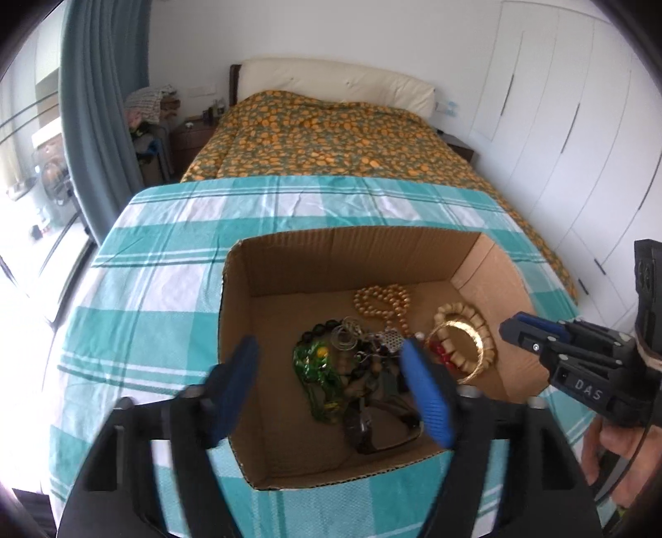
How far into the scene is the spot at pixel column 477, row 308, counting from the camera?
29.5 cm from the camera.
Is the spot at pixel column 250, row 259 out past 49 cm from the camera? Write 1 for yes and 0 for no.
0
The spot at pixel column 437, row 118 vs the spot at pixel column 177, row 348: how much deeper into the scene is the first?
Around 183.1 cm, I think.
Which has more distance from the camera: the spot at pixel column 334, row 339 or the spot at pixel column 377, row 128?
The spot at pixel column 377, row 128 is deeper.
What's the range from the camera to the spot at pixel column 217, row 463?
16.4 cm, roughly.
